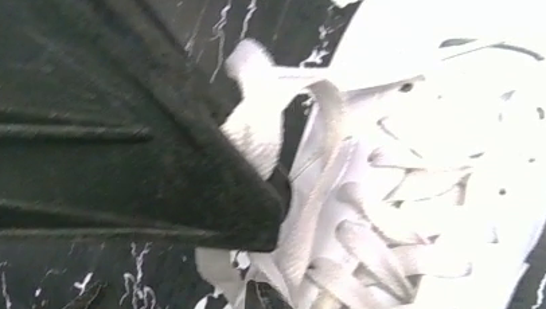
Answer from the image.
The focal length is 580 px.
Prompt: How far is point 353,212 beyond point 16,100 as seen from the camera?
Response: ~58 millimetres

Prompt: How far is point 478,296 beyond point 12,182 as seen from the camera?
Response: ~37 millimetres

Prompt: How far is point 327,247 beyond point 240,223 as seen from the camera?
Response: ~44 millimetres

